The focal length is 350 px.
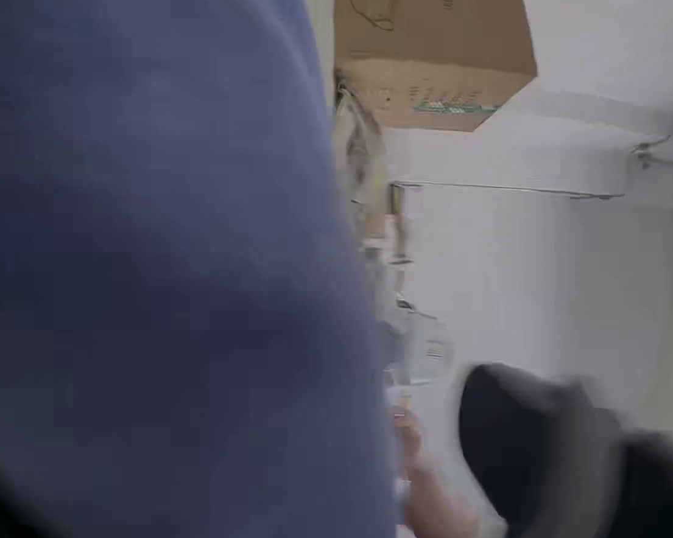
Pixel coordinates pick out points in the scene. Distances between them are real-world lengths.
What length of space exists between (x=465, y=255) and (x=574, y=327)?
1773mm

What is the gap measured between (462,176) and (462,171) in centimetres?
4.3

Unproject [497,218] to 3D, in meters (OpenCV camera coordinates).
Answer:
(1.708, -0.482, 3.415)

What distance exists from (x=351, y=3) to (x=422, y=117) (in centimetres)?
46.8

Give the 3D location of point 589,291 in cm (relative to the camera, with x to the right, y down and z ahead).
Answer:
(306.3, 39.0, 352.8)

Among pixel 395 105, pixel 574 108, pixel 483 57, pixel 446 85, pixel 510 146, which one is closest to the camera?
pixel 483 57

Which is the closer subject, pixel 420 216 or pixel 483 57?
pixel 483 57

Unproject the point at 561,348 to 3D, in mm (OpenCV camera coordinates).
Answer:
(2688, 1027, 3597)

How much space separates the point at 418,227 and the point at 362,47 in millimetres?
2866

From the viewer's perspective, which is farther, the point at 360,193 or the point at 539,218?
the point at 539,218

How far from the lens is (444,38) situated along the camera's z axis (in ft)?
2.11

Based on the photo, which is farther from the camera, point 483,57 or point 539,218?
point 539,218

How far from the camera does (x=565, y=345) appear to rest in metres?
3.59

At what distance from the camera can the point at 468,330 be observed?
3563 mm

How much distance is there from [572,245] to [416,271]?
1.94 m

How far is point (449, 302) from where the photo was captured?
138.73 inches

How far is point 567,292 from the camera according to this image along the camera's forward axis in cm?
351.8

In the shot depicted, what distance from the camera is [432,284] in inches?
137.71

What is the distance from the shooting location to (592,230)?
3.44m

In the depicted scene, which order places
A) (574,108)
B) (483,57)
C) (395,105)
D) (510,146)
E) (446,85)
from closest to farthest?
1. (483,57)
2. (446,85)
3. (395,105)
4. (574,108)
5. (510,146)

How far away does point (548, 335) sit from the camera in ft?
11.72

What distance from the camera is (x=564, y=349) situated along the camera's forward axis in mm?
3600

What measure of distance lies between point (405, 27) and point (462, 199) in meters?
2.98
